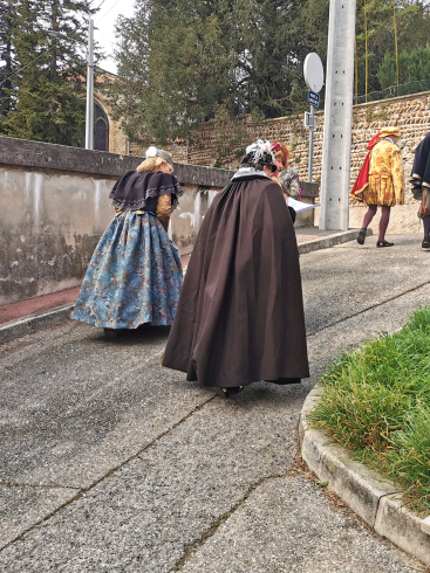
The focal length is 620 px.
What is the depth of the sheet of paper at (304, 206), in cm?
514.8
